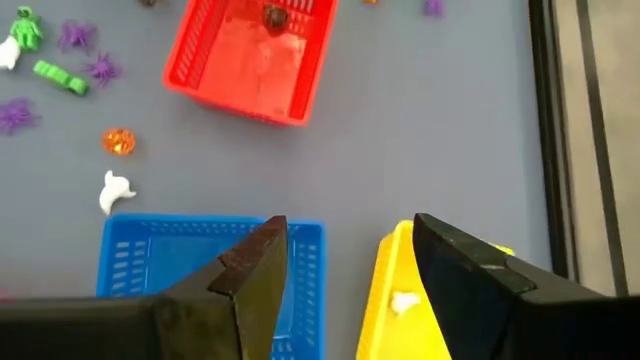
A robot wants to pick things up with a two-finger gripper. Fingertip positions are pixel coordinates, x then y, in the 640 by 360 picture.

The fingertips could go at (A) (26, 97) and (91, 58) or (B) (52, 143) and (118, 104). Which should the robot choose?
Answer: A

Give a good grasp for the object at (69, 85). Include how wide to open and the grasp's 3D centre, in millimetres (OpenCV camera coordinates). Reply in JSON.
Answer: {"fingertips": [[55, 98], [77, 66]], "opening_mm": 33, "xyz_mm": [-212, -81, 270]}

